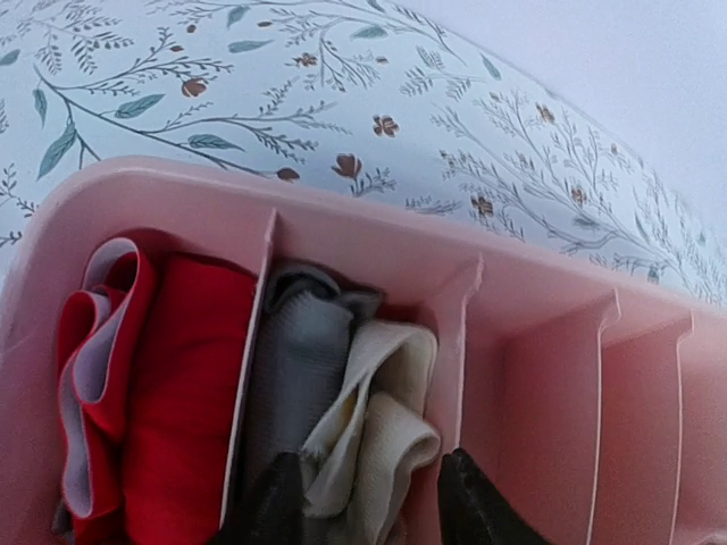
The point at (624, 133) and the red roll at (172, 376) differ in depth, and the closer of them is the red roll at (172, 376).
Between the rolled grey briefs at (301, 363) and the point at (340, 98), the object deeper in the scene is the point at (340, 98).
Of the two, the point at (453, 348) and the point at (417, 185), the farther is the point at (417, 185).
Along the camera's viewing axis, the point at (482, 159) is 0.23 m out.
